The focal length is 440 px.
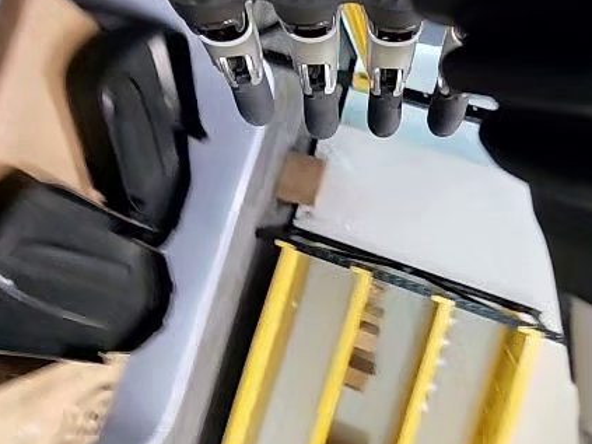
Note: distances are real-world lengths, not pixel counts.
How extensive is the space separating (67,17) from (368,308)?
1.43 metres

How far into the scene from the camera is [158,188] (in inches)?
18.48

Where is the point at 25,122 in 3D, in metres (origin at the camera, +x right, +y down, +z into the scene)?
(-0.191, -0.071, 0.335)

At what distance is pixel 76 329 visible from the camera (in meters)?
0.41

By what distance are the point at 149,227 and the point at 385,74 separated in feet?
1.19

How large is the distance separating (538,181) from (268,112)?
0.421 feet

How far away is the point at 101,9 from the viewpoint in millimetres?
373

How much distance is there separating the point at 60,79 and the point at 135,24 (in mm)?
77

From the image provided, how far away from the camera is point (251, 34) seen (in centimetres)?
13.1

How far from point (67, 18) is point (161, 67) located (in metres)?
0.09

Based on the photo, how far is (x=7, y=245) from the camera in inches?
12.99

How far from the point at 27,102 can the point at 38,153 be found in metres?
0.04

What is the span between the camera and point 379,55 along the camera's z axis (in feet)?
0.47

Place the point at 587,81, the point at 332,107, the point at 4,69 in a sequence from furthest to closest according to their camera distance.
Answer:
1. the point at 4,69
2. the point at 332,107
3. the point at 587,81

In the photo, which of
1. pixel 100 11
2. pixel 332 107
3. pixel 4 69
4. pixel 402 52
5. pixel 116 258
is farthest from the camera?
pixel 116 258

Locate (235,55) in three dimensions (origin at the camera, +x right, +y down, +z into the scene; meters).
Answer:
(-0.019, -0.053, 0.140)

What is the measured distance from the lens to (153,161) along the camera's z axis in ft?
1.48

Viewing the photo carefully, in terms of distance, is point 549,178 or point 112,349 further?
point 112,349

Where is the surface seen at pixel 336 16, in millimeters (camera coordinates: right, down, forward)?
(13, -63, 133)

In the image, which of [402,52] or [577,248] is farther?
[402,52]

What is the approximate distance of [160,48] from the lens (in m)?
0.40

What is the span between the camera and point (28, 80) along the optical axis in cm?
32.8

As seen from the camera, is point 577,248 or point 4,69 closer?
point 577,248
